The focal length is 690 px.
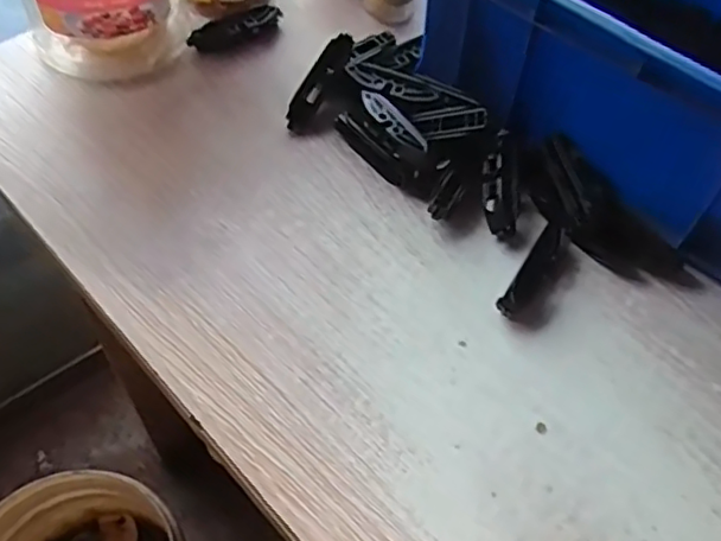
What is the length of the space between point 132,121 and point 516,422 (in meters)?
0.345

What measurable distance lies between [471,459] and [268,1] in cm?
42.2

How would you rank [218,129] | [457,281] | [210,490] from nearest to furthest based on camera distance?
[457,281], [218,129], [210,490]

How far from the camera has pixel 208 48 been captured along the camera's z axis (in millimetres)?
547

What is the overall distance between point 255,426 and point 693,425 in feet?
0.809

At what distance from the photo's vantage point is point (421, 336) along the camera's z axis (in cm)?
41.6

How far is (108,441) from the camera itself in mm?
1141

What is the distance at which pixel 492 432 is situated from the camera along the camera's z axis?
1.254ft

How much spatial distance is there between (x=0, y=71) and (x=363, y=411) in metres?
0.397

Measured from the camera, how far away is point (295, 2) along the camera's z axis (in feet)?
1.969

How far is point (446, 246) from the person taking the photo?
45.4 cm

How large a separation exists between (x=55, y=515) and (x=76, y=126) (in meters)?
0.630

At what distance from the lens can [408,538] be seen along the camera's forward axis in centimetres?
34.7

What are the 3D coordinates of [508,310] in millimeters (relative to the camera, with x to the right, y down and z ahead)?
(90, 24, 419)

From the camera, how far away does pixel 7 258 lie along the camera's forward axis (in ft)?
3.900

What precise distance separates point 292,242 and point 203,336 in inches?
3.44

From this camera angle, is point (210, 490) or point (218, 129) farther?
point (210, 490)

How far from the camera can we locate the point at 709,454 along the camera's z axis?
15.00 inches

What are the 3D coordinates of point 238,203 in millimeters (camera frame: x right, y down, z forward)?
(-82, -45, 465)

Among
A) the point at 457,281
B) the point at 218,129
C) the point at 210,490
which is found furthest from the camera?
the point at 210,490

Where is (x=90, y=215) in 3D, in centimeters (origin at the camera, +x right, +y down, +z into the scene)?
(-17.8, -3.6, 45.5)

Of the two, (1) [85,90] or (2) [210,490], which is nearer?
(1) [85,90]

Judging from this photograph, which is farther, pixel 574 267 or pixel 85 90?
pixel 85 90
